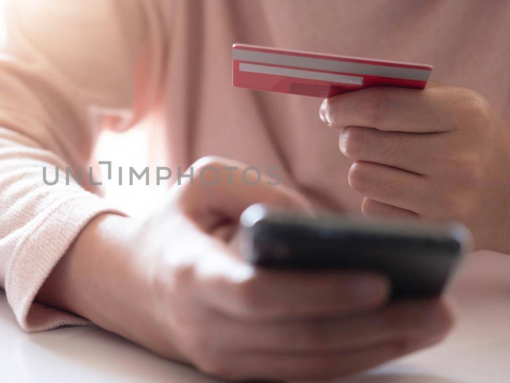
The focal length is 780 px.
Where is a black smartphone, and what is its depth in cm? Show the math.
Location: (355, 248)
Opposite edges: (241, 233), (459, 259)
Size in pixels = √((459 - 241)² + (259 - 233)²) = 220 px
Physical size ≈ 7.0 cm
Depth = focal length × physical size / size in pixels = 780 × 7.0 / 220 = 24.8 cm
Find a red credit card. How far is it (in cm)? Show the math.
Location: (319, 71)
Opposite edges: (232, 67), (429, 75)
Size in pixels = √((429 - 232)² + (75 - 67)²) = 197 px
Physical size ≈ 9.2 cm
Depth = focal length × physical size / size in pixels = 780 × 9.2 / 197 = 36.4 cm
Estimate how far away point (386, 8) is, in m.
0.523
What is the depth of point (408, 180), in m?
0.405
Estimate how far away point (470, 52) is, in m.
0.520
